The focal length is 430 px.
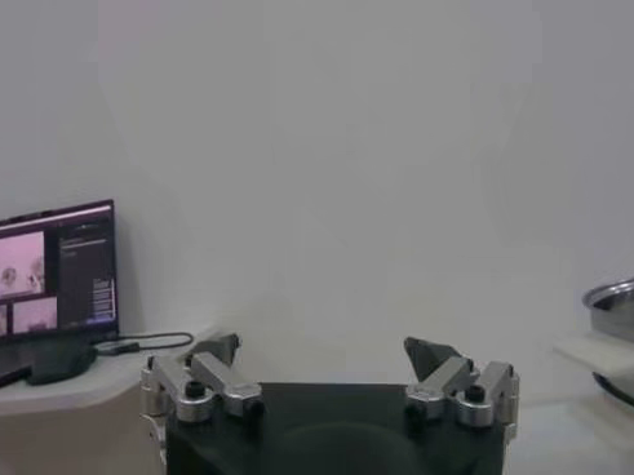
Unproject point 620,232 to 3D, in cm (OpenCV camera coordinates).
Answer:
(48.5, -0.7, 69.0)

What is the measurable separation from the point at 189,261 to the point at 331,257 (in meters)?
0.275

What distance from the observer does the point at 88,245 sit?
79.3 centimetres

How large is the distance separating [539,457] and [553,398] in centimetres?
18.0

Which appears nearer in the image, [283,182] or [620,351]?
[620,351]

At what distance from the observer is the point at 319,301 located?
766mm

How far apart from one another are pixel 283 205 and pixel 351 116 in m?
0.202

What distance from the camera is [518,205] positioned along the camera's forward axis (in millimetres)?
718

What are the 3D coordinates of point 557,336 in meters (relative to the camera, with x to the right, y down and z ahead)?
(0.390, 0.161, 0.698)

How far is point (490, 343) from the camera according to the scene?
0.715 m

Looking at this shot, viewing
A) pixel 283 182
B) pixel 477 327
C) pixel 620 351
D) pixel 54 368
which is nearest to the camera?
pixel 620 351

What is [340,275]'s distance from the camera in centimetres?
76.2

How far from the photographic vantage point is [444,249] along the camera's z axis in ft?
2.411

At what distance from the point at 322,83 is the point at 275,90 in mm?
88

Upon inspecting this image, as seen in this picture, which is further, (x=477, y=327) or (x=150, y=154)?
(x=150, y=154)

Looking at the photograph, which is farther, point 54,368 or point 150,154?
point 150,154

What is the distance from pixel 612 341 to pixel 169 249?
0.709m

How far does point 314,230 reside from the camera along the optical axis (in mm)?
774

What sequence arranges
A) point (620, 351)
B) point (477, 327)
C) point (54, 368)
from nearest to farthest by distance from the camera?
point (620, 351) → point (54, 368) → point (477, 327)

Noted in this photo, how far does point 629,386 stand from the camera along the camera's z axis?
345 millimetres

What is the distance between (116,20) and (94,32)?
55mm

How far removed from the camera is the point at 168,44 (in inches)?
33.09

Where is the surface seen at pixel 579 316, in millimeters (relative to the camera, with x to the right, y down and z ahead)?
(424, 129, 695)
